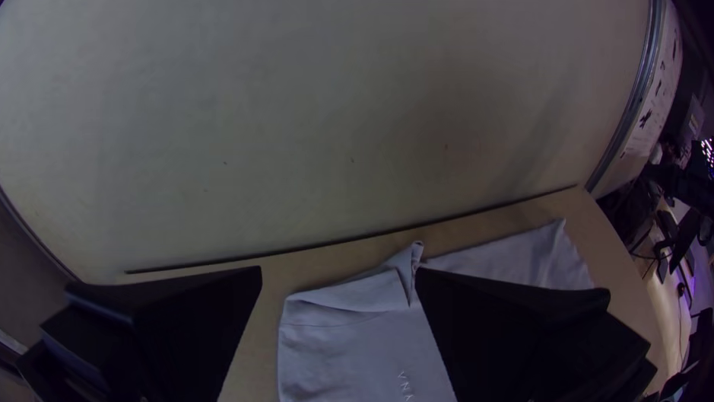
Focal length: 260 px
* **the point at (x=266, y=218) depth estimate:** 36 centimetres.
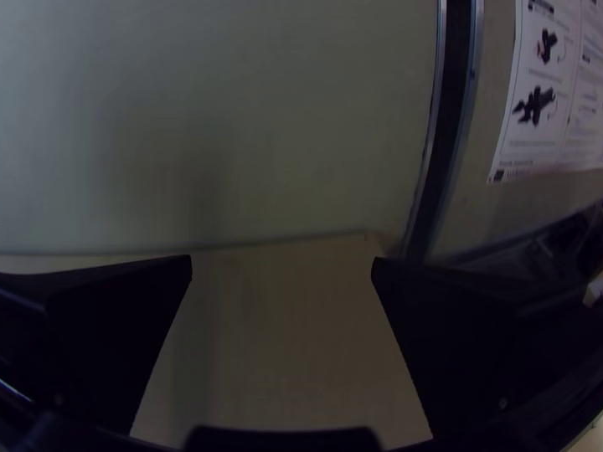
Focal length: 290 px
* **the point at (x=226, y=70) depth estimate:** 40 centimetres.
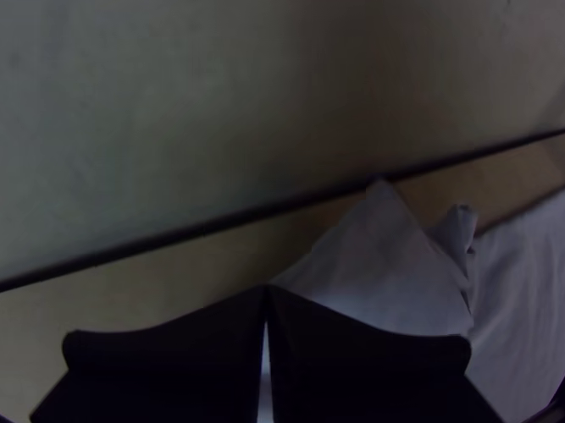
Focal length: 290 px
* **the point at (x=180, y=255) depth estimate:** 18 centimetres.
